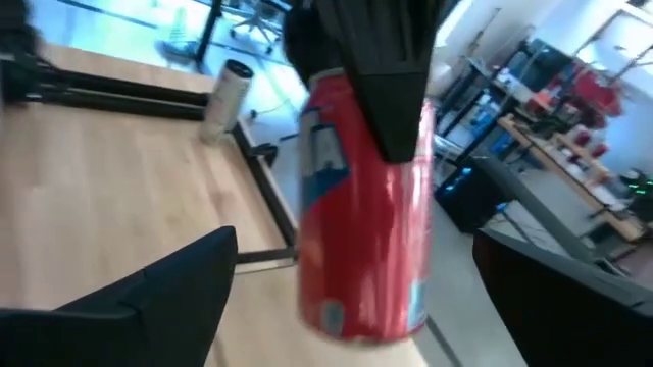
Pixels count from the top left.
finger-to-red canned beverage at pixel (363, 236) gap: 3.0 cm
